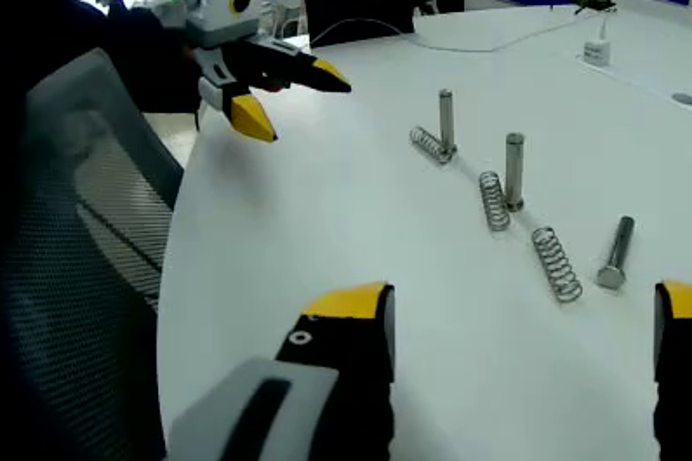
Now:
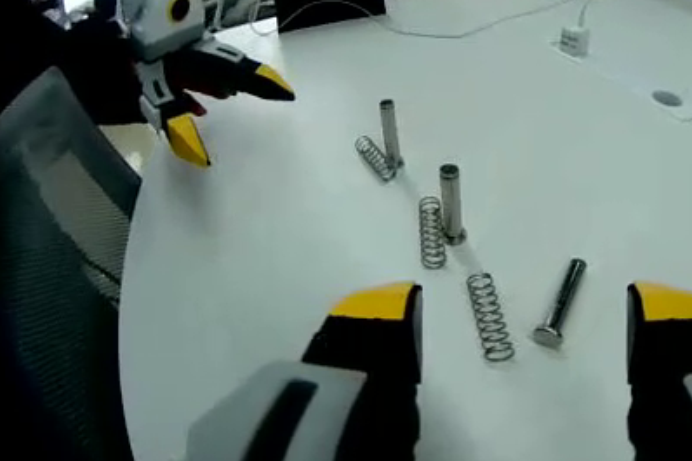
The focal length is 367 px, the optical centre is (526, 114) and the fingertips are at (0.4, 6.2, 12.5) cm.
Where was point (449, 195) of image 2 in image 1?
[514, 161]
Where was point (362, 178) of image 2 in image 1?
[417, 163]
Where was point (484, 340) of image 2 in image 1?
[553, 281]
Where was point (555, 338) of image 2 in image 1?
[618, 277]
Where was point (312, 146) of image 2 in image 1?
[363, 138]
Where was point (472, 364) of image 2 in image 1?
[542, 305]
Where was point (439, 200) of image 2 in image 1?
[498, 172]
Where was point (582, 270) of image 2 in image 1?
[631, 227]
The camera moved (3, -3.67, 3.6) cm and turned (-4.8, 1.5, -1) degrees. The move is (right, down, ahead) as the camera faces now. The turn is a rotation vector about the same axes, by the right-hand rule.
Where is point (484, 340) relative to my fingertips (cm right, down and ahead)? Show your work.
Same point in image 1: (553, 281)
Lens distortion: too large to triangulate
Depth by eye ≈ 16.9 cm
Right of the camera ≈ -2.2 cm
Down from the camera ≈ 12.1 cm
From the fingertips = (right, down, depth) - fingertips = (-2.2, 12.1, 16.9) - (0.4, 6.2, 12.5) = (-2.6, 5.9, 4.4) cm
Between the fingers? no
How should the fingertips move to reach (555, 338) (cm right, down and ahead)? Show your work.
Same point in image 1: (618, 277)
Lens distortion: too large to triangulate
Depth by eye ≈ 16.4 cm
Right of the camera ≈ 1.5 cm
Down from the camera ≈ 11.5 cm
From the fingertips = (right, down, depth) - fingertips = (1.5, 11.5, 16.4) - (0.4, 6.2, 12.5) = (1.1, 5.3, 3.9) cm
Between the fingers? no
